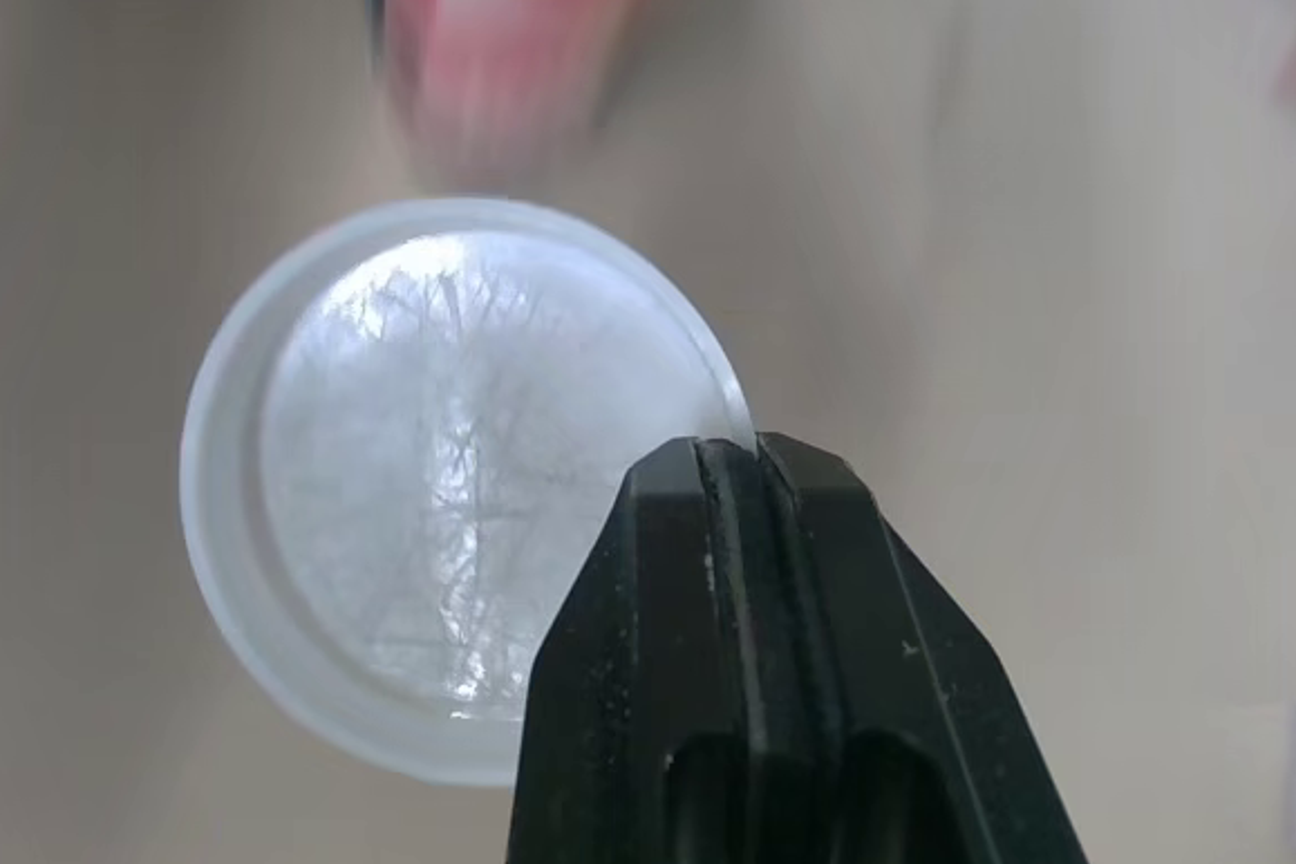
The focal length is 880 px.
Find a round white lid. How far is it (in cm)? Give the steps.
Position in the image: (430, 399)
Opposite edges: (267, 691), (598, 231)
Span in the image = √((598 - 267)² + (691 - 231)²) = 567 px
True span ≈ 6.8 cm
Depth = focal length × true span / span in the image = 880 × 6.8 / 567 = 10.6 cm
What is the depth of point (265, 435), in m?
0.108
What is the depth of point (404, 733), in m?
0.108
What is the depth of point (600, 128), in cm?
26.8
